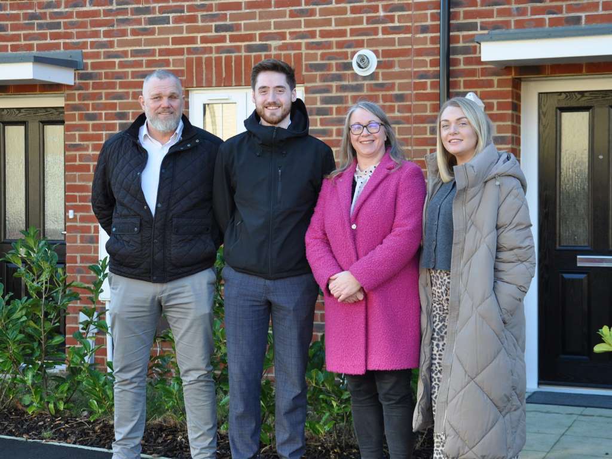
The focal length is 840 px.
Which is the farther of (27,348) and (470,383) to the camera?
(27,348)

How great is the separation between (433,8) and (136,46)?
2275 mm

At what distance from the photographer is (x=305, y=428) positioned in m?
4.67

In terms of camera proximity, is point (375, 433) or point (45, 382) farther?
point (45, 382)

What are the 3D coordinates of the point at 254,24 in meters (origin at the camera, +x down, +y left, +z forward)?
(-1.52, 0.38, 6.16)

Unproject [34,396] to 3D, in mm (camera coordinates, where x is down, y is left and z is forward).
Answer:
(1037, 1682, 5184)

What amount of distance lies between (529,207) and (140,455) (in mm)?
3340

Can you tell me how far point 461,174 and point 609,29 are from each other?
7.51ft

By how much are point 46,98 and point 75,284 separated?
2352 mm

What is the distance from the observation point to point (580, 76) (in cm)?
579

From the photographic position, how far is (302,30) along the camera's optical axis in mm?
6070

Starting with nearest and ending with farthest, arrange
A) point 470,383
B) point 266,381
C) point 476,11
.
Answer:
point 470,383, point 266,381, point 476,11

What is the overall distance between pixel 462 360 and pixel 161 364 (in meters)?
2.23

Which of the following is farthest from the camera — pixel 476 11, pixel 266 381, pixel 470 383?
pixel 476 11

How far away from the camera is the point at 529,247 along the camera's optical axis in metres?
3.38

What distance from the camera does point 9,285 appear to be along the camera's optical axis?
7.11m

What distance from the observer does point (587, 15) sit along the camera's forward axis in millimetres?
5465

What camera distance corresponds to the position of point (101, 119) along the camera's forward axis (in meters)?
6.50

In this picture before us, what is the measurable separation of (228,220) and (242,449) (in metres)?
1.07

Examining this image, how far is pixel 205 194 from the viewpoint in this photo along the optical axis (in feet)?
13.2

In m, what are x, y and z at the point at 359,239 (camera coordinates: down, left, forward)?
(0.05, -0.23, 3.66)

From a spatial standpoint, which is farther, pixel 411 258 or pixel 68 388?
pixel 68 388

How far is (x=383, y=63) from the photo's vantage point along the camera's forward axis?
5.91 meters
